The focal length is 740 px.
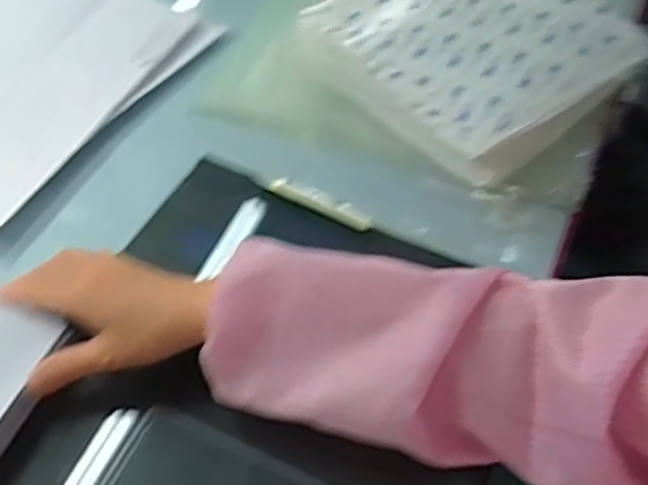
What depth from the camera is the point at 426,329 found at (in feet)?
1.42

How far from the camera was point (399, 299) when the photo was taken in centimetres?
43.8

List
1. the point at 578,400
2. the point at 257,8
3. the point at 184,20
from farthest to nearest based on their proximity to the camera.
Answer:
1. the point at 257,8
2. the point at 184,20
3. the point at 578,400

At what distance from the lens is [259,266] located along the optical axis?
0.44m

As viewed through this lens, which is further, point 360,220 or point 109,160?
point 109,160

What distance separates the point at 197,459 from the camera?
45.4cm

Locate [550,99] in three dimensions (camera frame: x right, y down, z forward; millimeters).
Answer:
(173, -110, 574)

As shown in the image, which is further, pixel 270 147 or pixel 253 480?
pixel 270 147

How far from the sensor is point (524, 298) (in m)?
0.44

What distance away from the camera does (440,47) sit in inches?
23.28

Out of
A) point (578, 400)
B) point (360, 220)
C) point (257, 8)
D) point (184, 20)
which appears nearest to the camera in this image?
point (578, 400)

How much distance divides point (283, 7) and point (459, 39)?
53.9cm

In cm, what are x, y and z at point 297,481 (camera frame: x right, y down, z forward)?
(-1.6, 14.2, 44.7)

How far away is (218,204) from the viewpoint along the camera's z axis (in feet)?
1.96

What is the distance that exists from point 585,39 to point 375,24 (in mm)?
175

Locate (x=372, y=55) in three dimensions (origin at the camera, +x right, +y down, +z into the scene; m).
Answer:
(0.038, -0.149, 0.589)

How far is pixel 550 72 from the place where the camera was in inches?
23.23

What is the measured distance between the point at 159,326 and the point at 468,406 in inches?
7.58

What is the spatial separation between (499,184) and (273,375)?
0.802ft

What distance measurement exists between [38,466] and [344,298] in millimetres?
237

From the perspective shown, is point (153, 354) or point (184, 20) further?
point (184, 20)

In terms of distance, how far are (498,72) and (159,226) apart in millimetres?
297

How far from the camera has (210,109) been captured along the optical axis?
0.64 meters
